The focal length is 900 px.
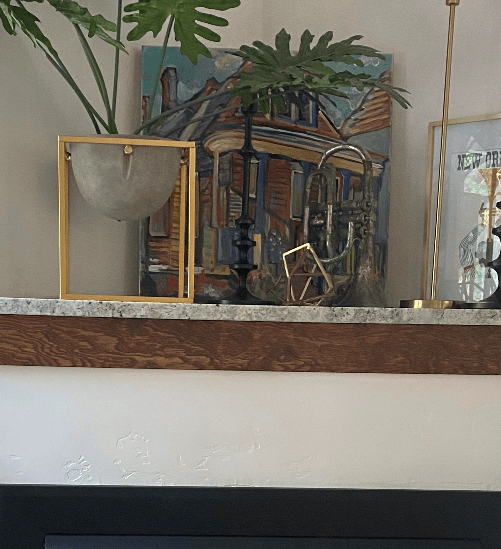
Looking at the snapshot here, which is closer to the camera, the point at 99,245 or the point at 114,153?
the point at 114,153

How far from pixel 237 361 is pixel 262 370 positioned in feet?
0.16

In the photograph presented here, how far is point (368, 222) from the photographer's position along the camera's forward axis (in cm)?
195

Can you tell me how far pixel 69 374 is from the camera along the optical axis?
5.14 feet

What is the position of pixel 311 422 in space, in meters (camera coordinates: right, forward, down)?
(0.11, 1.61, 0.27)

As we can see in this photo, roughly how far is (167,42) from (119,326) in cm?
69

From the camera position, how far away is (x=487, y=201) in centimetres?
192

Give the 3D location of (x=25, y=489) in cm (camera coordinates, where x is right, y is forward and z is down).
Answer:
(-40, 156, 38)

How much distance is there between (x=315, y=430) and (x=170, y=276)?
53 centimetres

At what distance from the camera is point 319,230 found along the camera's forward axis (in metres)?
1.93

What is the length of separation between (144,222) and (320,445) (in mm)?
641

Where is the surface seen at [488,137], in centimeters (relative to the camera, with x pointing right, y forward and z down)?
(50, 193, -28)

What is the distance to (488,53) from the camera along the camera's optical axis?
1944 millimetres

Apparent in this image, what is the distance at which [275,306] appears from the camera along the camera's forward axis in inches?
61.6

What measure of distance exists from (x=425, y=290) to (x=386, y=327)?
1.38ft

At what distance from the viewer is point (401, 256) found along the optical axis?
6.77ft

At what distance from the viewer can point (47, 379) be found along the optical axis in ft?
5.13

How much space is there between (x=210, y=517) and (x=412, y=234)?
83 cm

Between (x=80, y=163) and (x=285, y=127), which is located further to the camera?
(x=285, y=127)

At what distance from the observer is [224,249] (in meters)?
2.02
